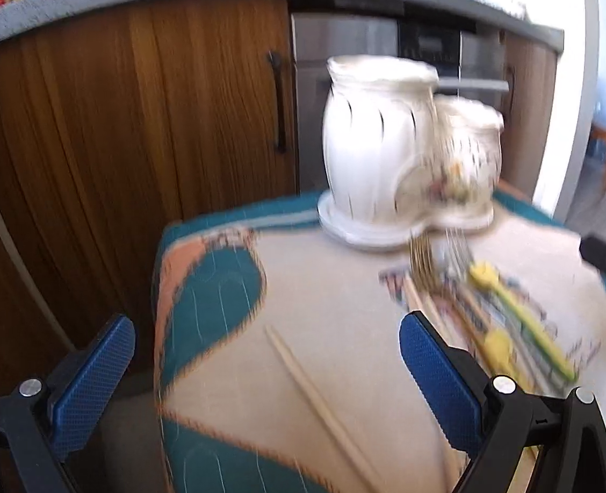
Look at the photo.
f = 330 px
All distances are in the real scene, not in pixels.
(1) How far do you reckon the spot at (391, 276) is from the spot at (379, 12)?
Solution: about 56.8 cm
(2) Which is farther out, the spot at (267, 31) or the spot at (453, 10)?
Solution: the spot at (453, 10)
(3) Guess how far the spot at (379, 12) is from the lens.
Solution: about 53.4 cm
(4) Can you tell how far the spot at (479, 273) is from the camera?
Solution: about 25.3 cm
